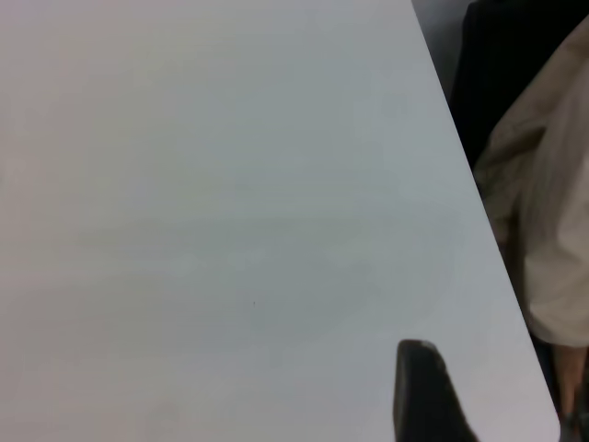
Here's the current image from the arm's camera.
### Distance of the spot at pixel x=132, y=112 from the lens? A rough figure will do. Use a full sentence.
Relative to the camera, the spot at pixel x=132, y=112 sits at a depth of 62 cm.

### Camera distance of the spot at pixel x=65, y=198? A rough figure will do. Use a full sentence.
The spot at pixel x=65, y=198 sits 56 cm from the camera.

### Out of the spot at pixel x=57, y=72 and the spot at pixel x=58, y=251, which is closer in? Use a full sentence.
Checking the spot at pixel x=57, y=72 against the spot at pixel x=58, y=251, the one with less depth is the spot at pixel x=58, y=251.

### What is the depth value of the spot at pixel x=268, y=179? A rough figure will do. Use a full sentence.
The spot at pixel x=268, y=179 appears at a camera distance of 58 cm.

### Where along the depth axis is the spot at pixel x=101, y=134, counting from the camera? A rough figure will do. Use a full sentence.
From the look of it, the spot at pixel x=101, y=134 is 60 cm from the camera.

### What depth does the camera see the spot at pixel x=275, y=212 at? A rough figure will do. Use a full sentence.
Measured from the camera, the spot at pixel x=275, y=212 is 56 cm away.

